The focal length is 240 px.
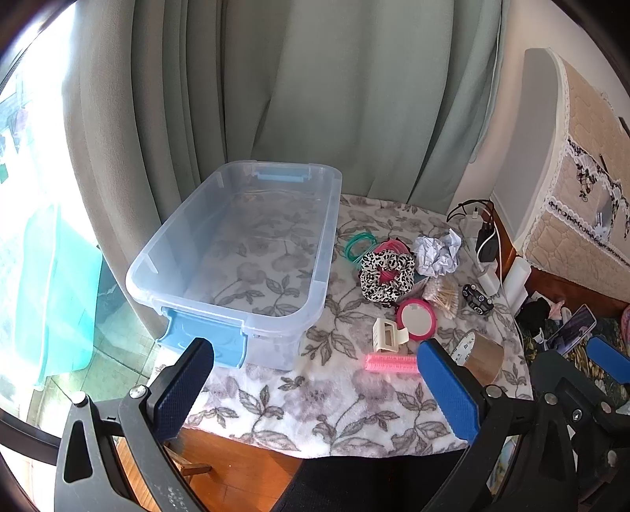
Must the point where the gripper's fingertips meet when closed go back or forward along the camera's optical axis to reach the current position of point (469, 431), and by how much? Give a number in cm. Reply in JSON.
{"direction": "back", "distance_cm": 7.6}

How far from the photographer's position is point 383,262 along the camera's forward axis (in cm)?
33.3

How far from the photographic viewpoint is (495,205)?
1.501ft

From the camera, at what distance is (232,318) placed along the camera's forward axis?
0.179 m

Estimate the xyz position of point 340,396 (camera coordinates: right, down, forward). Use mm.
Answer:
(36, 165, 288)

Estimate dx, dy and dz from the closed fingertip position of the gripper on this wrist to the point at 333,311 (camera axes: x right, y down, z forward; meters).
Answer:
(0.032, 0.030, 0.248)

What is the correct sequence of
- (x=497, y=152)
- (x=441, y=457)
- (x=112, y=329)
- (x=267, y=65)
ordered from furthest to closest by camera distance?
(x=112, y=329), (x=497, y=152), (x=267, y=65), (x=441, y=457)

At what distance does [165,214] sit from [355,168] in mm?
436

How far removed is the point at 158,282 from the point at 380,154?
0.509 metres

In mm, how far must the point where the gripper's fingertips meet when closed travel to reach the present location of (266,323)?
60

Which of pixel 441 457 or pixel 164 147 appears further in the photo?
pixel 164 147

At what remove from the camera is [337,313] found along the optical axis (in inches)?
14.87

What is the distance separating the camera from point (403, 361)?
0.302 meters

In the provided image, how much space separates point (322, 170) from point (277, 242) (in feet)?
0.590

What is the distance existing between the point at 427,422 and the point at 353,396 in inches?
4.47

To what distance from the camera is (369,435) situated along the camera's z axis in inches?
9.72

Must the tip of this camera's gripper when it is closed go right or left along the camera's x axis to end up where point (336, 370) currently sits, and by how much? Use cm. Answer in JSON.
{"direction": "right", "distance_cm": 3.2}

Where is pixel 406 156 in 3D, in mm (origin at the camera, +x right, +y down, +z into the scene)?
(211, -259, 475)

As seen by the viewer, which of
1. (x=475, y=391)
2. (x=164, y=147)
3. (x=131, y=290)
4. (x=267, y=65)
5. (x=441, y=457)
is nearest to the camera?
(x=475, y=391)

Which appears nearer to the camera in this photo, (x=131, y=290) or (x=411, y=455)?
(x=131, y=290)

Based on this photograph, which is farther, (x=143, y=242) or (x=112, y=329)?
(x=112, y=329)

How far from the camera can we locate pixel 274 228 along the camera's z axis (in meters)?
0.515

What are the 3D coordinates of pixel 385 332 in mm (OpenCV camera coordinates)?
(103, 89, 327)

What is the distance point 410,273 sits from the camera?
0.342 meters

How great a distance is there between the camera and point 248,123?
1.525 ft

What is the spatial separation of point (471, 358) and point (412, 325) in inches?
4.84

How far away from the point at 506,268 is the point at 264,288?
0.519 metres
